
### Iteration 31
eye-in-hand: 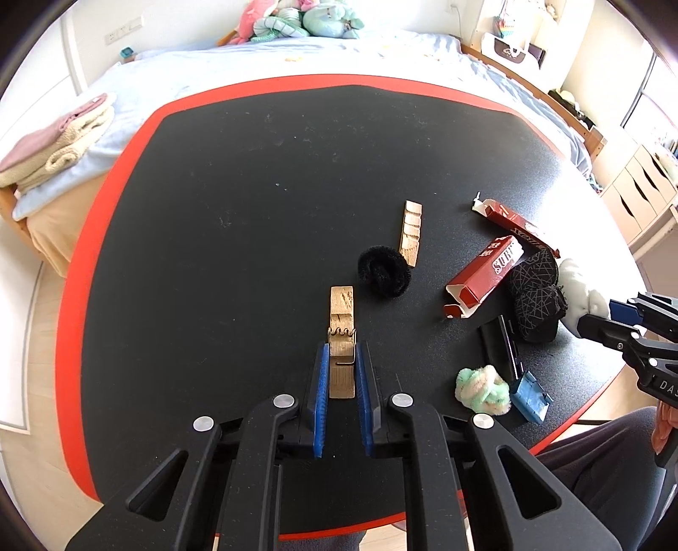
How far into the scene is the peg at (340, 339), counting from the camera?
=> ~12.5 cm.
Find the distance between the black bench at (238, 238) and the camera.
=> ~16.2 cm.
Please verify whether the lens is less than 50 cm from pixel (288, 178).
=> Yes.

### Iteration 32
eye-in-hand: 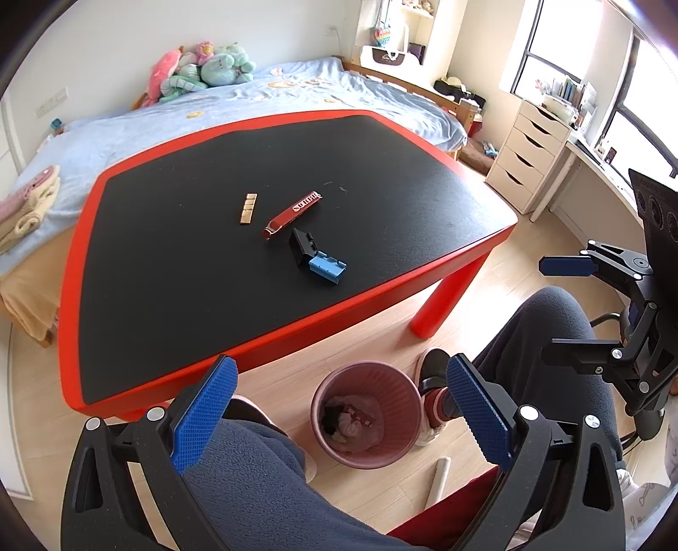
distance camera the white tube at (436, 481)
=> ~49.6 cm.

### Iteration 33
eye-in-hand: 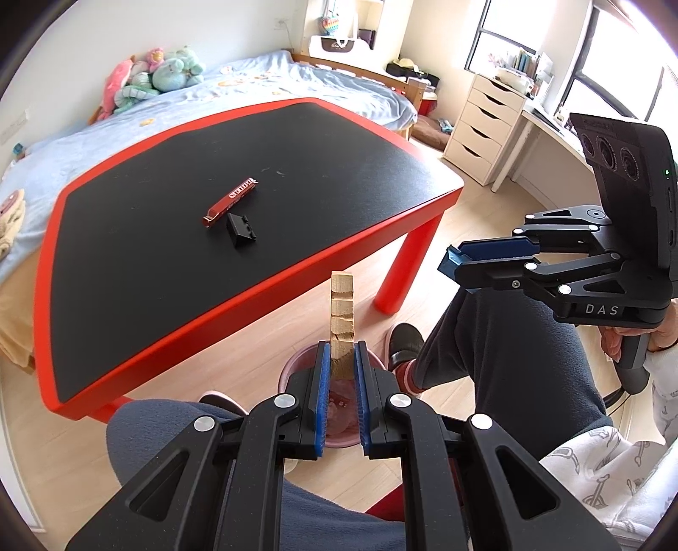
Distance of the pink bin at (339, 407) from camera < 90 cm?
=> Yes.
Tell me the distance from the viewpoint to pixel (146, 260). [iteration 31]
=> ~14.9 cm.
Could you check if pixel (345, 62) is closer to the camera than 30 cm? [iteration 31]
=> No.
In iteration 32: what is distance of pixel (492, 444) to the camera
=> ~6.2 cm.
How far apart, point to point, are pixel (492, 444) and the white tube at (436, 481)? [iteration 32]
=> ~65.1 cm.
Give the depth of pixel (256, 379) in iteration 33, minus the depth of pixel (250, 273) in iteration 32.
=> 37.4 cm.
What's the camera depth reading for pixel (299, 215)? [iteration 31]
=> ~17.5 cm.
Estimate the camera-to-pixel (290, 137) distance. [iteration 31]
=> ~21.8 cm.
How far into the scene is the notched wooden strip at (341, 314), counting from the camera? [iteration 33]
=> ~13.2 cm.
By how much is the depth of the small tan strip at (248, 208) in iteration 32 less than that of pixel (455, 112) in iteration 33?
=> 140.0 cm.
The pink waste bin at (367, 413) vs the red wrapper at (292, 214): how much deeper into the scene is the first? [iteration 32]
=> ~30.6 cm.
